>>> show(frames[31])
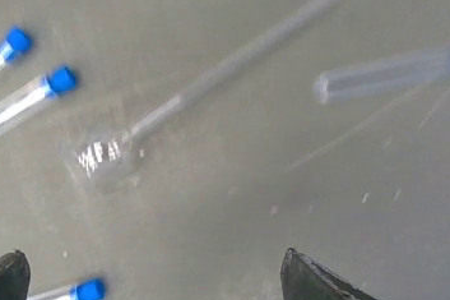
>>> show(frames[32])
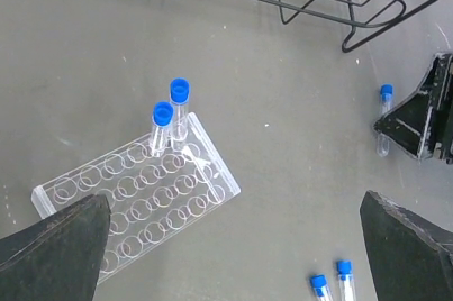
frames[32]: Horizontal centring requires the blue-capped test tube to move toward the left.
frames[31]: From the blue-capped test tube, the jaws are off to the left as seen in the photo.
